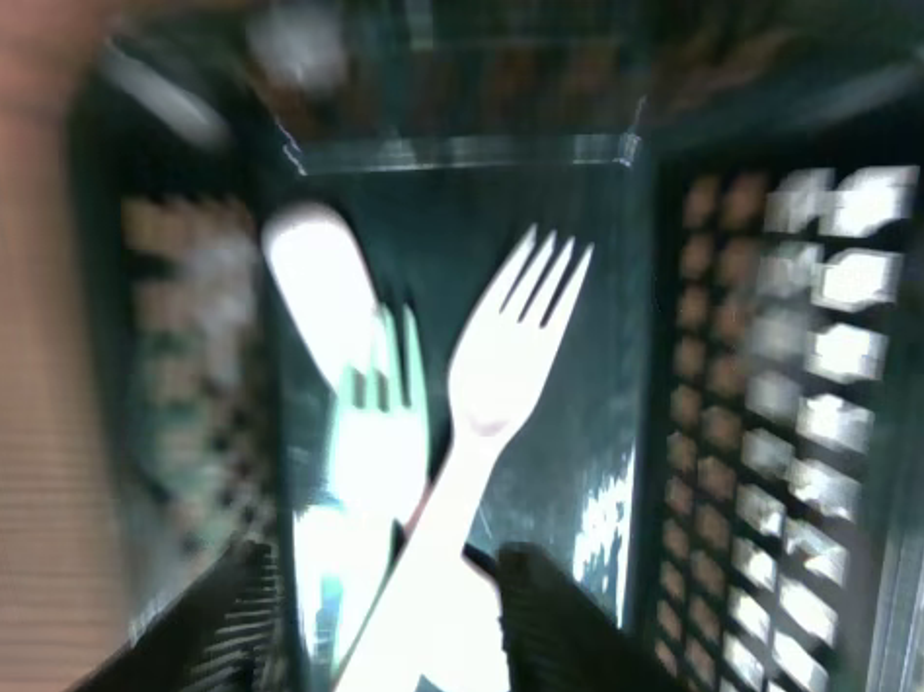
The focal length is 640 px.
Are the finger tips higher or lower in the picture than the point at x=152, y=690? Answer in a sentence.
In the picture, the finger tips appear higher than the point at x=152, y=690.
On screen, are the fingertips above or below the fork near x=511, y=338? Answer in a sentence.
In the photo, the fingertips are below the fork near x=511, y=338.
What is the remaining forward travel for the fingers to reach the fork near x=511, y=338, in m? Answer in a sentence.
Projected onto the approach axis, the distance from the fingertips to the fork near x=511, y=338 comes to 0.086 m.
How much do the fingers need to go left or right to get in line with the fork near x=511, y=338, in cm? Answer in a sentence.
Measured left/right from the fingertips, the fork near x=511, y=338 sits 3.8 cm to the right.
